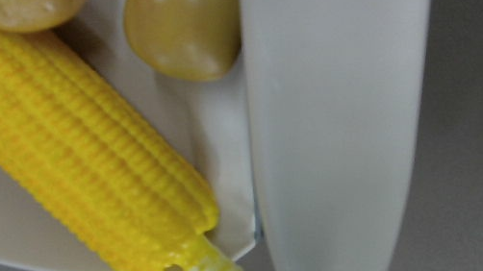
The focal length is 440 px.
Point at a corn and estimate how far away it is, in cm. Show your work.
Location: (55, 126)
Edges: (58, 218), (148, 124)
Size in the image = √((148 - 58)² + (218 - 124)²) = 130 px
Actual size ≈ 4.4 cm
Distance = focal length × actual size / size in the image = 440 × 4.4 / 130 = 14.9 cm
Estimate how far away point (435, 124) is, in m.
0.15
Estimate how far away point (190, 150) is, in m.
0.17
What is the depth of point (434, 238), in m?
0.17
